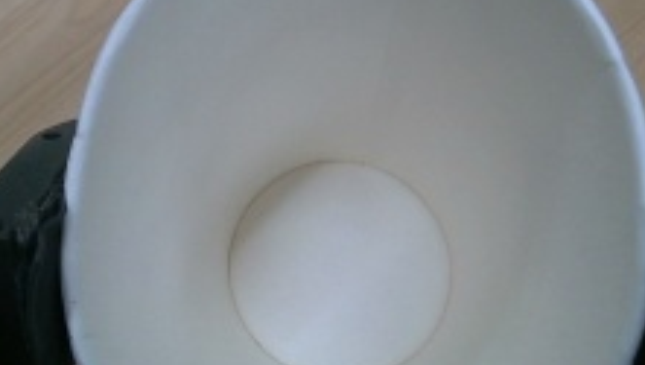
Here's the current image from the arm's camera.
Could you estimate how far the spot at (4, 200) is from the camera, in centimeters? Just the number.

7.0

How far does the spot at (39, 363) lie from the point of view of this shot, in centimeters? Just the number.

6.9

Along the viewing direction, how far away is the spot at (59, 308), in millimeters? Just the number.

73

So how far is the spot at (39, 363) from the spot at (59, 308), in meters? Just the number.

0.007

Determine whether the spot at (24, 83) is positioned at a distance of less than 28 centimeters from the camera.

Yes

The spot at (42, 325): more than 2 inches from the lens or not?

Yes

